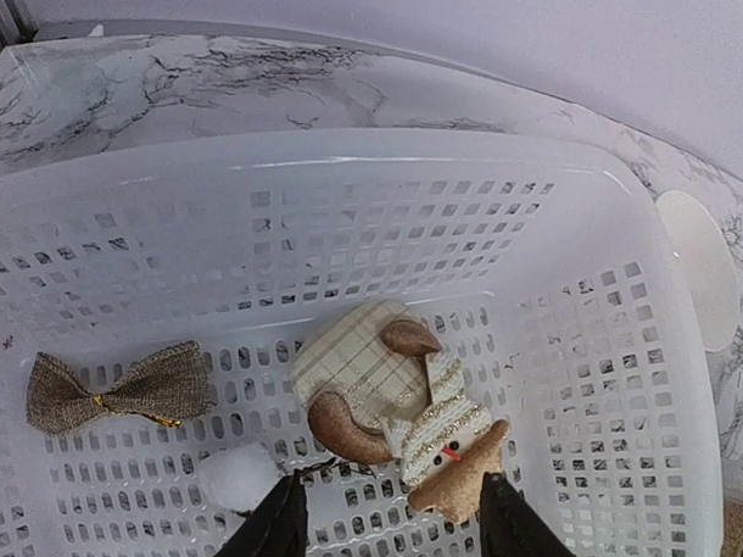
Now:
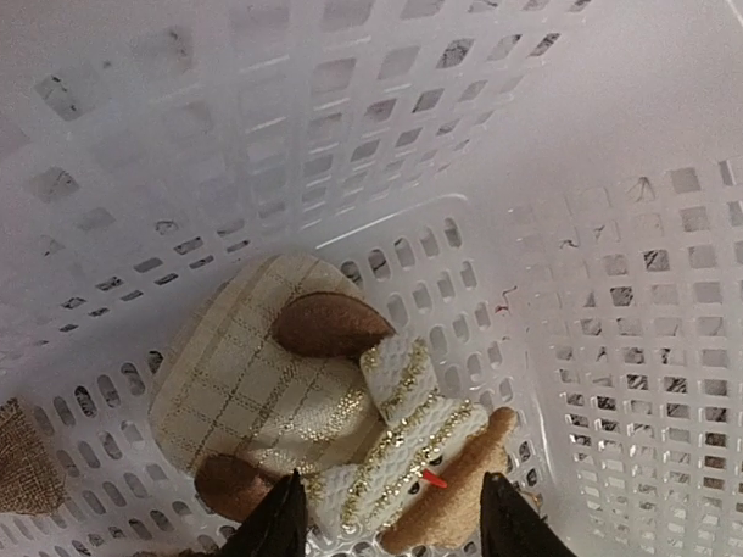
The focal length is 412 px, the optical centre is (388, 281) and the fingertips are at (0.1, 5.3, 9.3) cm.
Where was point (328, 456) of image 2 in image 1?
[395, 414]
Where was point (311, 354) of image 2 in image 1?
[398, 350]
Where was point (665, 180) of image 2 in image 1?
[599, 279]
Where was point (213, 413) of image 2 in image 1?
[335, 370]
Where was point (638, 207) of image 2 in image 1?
[586, 296]
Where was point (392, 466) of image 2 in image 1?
[429, 430]
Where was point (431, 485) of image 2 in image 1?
[449, 461]
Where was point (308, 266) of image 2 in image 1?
[404, 308]
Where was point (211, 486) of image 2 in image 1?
[321, 409]
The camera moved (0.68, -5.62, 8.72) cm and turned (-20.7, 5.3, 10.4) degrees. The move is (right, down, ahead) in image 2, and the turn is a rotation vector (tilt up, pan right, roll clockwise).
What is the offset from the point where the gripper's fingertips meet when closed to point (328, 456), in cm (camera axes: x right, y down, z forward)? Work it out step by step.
In image 1: (395, 414)
Lens distortion: small
Corrected for the turn = (395, 414) rotated by (20.7, -5.3, -10.4) degrees = (367, 262)
Parallax in y = 262 - 456 = -194 px
Pixels from centre = 262 - 281 = -19 px
Depth = (focal length * move down - pixels from centre * move ahead) / parallax = (412 * (-5.62) - (-19) * 8.72) / (-194) = (-2315.44 - (-165.68)) / (-194) = -2149.76 / (-194) = 11.1 cm
Right of the camera: about -1.8 cm
Down from the camera: about 5.1 cm
From the fingertips = (right, down, depth) - fingertips = (-1.8, 5.1, 11.1) - (0.1, 5.3, 9.3) = (-1.9, -0.2, 1.8) cm
Between the fingers? no
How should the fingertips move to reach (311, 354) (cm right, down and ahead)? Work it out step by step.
In image 1: (398, 350)
Lens distortion: small
Corrected for the turn = (398, 350) rotated by (20.7, -5.3, -10.4) degrees = (358, 201)
Parallax in y = 201 - 354 = -153 px
Pixels from centre = 201 - 281 = -80 px
Depth = (focal length * move down - pixels from centre * move ahead) / parallax = (412 * (-5.62) - (-80) * 8.72) / (-153) = (-2315.44 - (-697.6)) / (-153) = -1617.84 / (-153) = 10.6 cm
Right of the camera = (x - centre x) * depth / focal length = (311 - 388) * 10.6 / 412 = -2.0 cm
Down from the camera = (y - centre y) * depth / focal length = (354 - 281) * 10.6 / 412 = 1.9 cm
From the fingertips = (right, down, depth) - fingertips = (-2.0, 1.9, 10.6) - (0.1, 5.3, 9.3) = (-2.1, -3.4, 1.3) cm
Between the fingers? no
